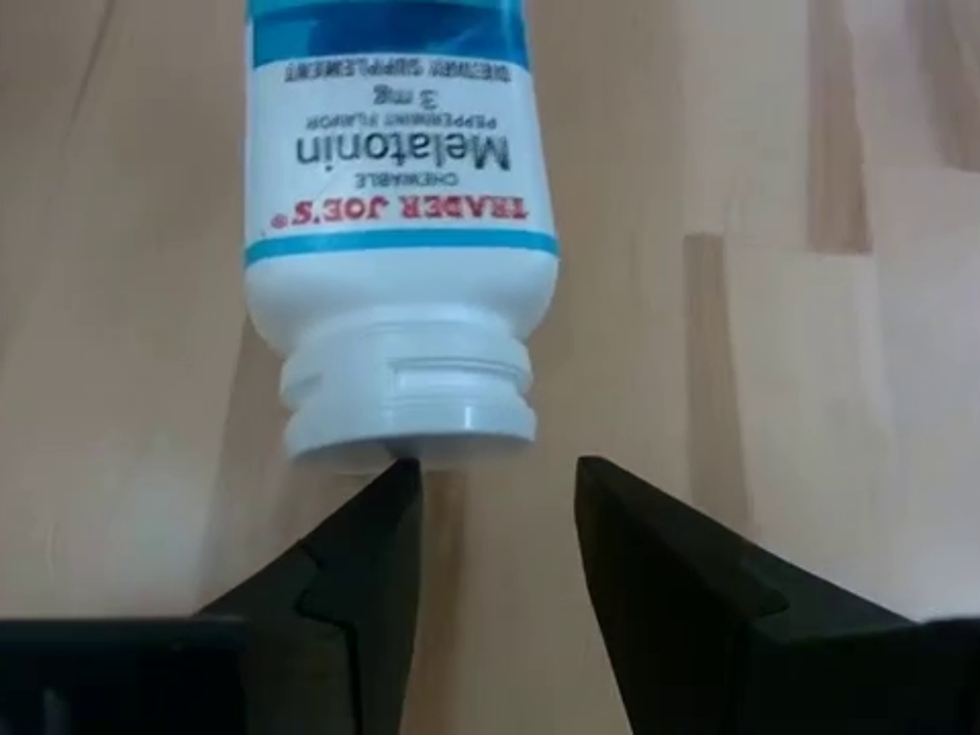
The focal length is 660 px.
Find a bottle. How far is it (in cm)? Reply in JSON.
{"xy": [401, 243], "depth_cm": 9.2}
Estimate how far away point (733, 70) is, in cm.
16.0
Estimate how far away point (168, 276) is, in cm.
13.2
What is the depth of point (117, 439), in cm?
12.2
